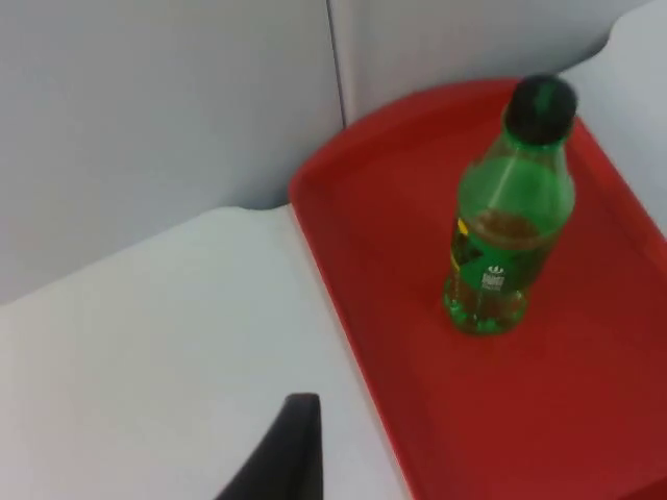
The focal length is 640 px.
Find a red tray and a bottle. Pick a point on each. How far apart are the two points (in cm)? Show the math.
Red tray: at (547, 410), depth ≈ 45.9 cm
Bottle: at (515, 195), depth ≈ 32.4 cm
Gap across the image ≈ 15.2 cm
Depth gap = 45.9 - 32.4 = 13.5 cm
Total distance = √(gap across the image² + depth gap²) = √(15.2² + 13.5²) = 20.3 cm
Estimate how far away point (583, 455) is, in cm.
44.4
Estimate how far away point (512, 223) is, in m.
0.33
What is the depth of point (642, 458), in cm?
44.0
